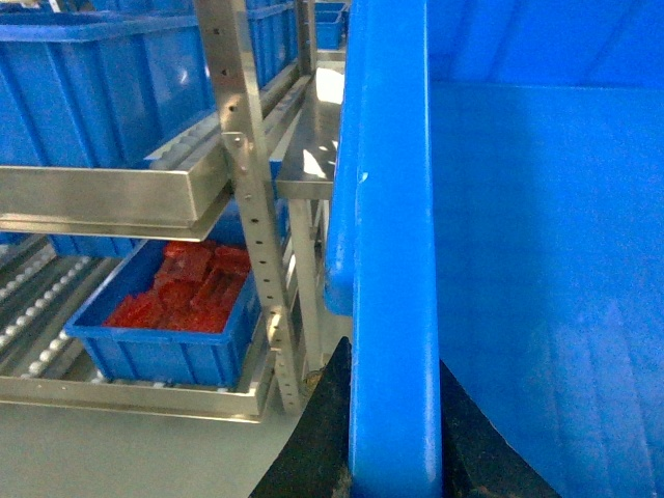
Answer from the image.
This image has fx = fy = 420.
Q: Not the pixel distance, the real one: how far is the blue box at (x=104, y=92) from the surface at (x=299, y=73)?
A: 77.5 cm
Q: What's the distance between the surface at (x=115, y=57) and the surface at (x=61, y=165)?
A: 15.9 cm
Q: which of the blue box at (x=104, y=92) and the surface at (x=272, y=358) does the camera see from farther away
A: the surface at (x=272, y=358)
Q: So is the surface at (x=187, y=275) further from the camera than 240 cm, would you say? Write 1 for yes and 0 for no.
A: 0
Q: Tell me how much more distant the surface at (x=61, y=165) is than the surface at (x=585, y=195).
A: 29.0 cm
